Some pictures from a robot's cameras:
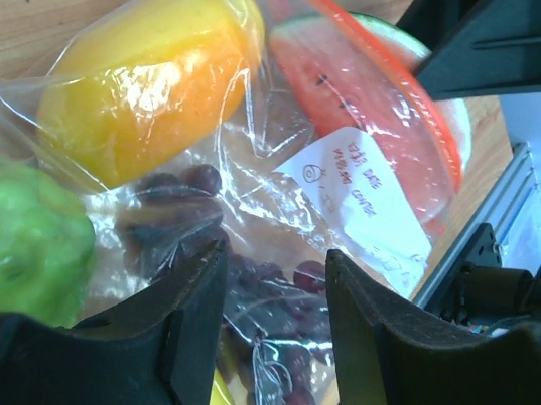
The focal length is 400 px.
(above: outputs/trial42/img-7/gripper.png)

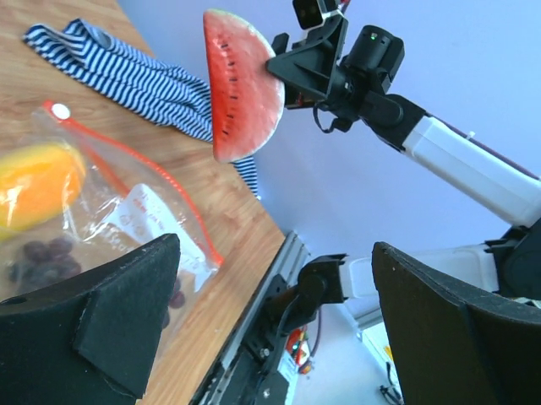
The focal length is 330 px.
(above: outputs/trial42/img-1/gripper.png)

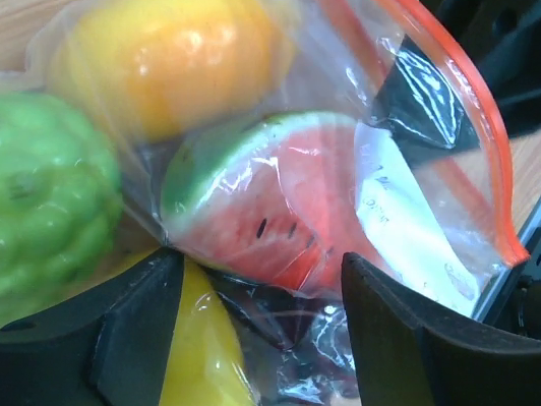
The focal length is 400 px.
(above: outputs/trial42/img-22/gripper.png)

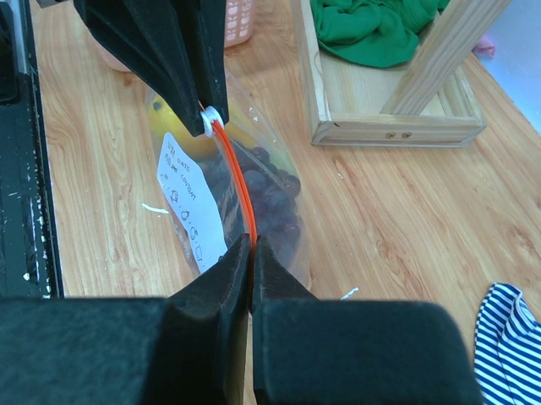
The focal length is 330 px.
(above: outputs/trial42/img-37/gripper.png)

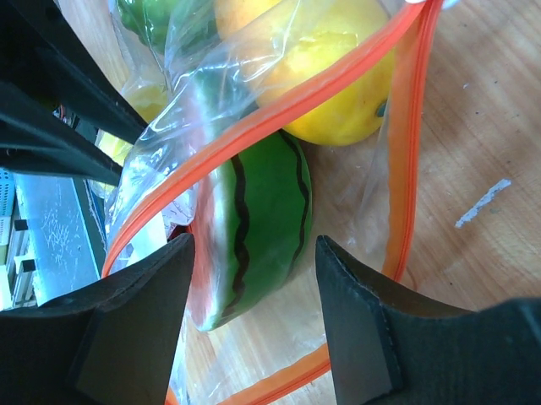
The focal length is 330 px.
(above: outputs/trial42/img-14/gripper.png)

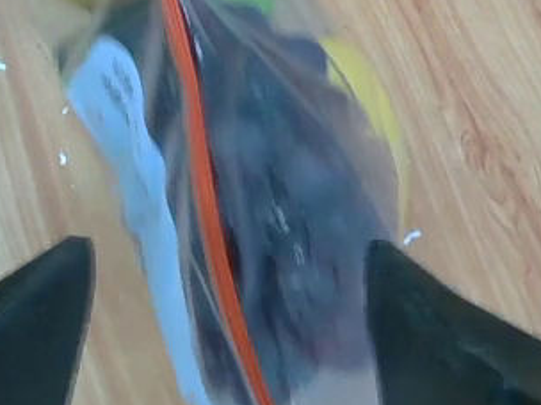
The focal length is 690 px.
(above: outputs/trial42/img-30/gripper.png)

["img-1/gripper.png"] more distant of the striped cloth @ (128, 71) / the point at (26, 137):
striped cloth @ (128, 71)
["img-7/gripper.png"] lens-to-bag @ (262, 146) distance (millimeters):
198
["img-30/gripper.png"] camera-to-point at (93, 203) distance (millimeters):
354
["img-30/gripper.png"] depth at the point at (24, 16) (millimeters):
367
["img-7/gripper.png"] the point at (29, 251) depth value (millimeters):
114
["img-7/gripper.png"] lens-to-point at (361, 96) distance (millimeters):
184
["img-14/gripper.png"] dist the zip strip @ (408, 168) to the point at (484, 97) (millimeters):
39
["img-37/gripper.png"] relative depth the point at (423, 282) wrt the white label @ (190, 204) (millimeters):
177
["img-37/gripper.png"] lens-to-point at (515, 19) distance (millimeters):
533
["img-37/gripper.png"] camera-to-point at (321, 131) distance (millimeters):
433
